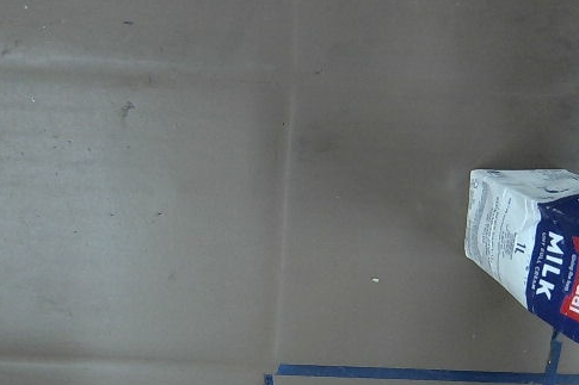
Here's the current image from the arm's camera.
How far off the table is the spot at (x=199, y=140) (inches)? About 0.0 inches
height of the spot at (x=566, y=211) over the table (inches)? About 4.9 inches
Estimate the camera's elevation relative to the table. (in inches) About 16.3 inches
